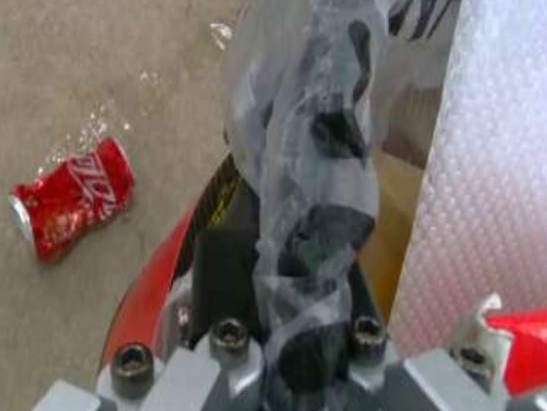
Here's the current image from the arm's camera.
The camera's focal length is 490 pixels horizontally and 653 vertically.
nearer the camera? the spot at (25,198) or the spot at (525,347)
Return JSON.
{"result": "spot at (525,347)"}
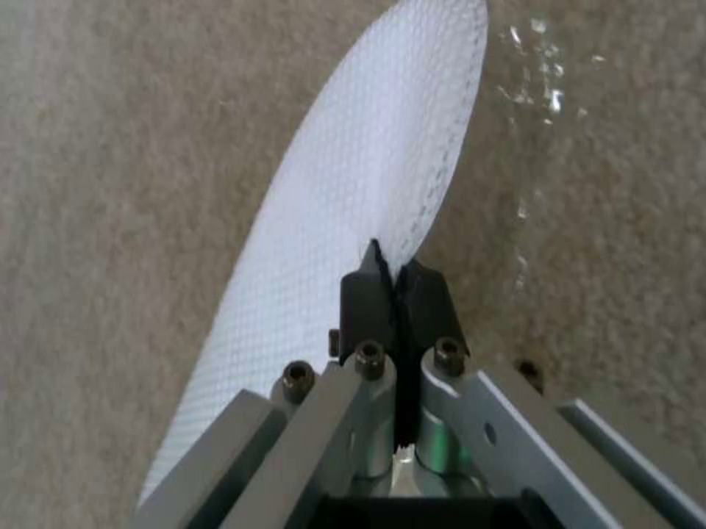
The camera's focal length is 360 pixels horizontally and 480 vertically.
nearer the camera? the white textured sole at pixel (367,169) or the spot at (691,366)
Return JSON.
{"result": "spot at (691,366)"}
